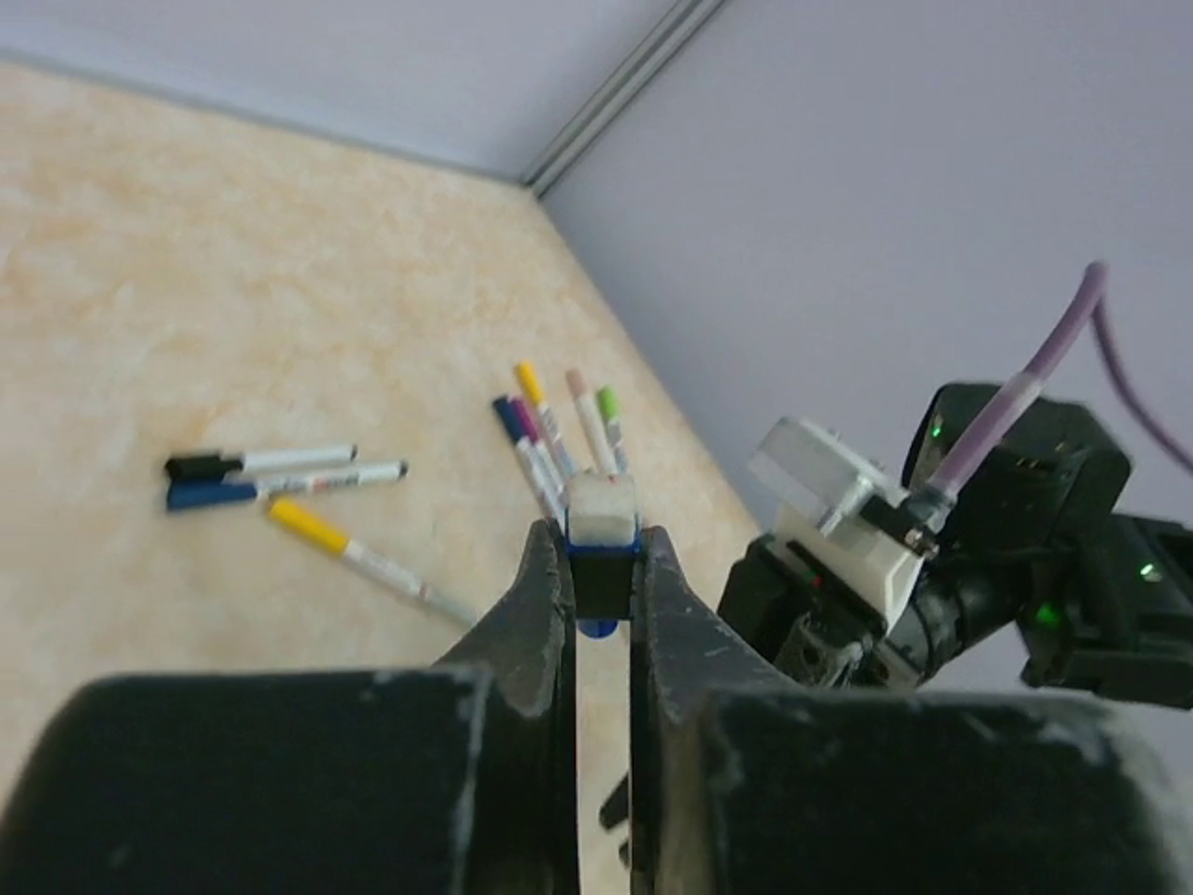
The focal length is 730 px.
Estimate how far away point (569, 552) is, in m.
0.123
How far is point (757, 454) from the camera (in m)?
0.247
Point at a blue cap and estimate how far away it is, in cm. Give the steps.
Position in the image: (196, 495)
Endpoints: (167, 499), (254, 486)
Apparent size = sqrt((254 - 167)**2 + (499 - 486)**2) = 88 px
Actual size ~ 3.9 cm
Depth = focal length * actual size / apparent size = 730 * 3.9 / 88 = 32.4 cm
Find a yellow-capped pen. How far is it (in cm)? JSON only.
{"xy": [287, 513], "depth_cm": 36.4}
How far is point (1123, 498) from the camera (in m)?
0.671
